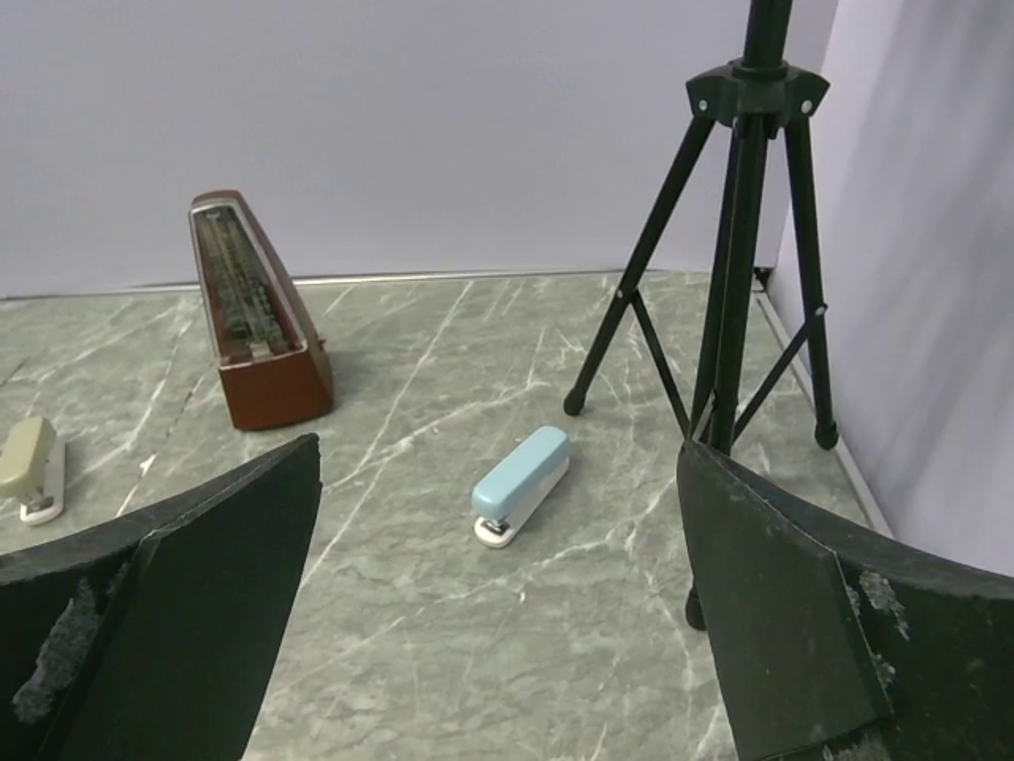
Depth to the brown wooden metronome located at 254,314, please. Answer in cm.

54 cm.

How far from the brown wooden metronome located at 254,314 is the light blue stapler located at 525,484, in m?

0.28 m.

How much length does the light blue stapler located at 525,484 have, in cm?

11 cm.

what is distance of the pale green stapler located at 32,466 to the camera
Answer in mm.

501 mm.

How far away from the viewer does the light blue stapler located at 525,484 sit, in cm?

46 cm.

